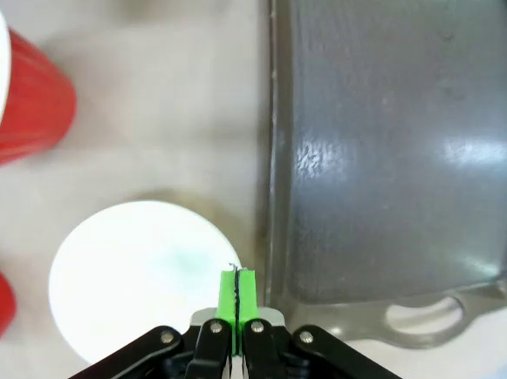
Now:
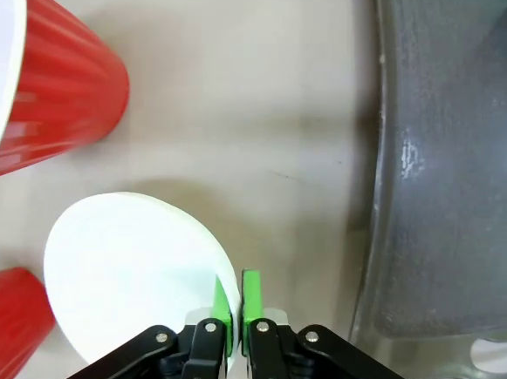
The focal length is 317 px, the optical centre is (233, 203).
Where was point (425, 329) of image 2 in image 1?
[337, 296]
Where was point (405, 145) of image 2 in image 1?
[300, 142]
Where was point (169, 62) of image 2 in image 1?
[109, 82]
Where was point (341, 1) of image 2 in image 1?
[249, 26]
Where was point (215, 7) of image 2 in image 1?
[146, 35]
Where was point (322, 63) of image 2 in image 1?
[231, 79]
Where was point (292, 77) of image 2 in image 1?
[207, 92]
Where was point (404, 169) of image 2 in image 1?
[300, 161]
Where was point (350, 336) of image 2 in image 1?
[270, 304]
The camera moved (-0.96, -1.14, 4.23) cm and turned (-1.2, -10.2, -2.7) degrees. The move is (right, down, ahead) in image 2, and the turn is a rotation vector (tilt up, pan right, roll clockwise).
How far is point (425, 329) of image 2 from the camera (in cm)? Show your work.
Match in image 1: (337, 296)
Lens distortion: too large to triangulate
Estimated depth: about 17.1 cm
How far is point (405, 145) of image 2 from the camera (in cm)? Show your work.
Match in image 1: (300, 142)
Lens distortion: too large to triangulate
Estimated depth: about 15.2 cm
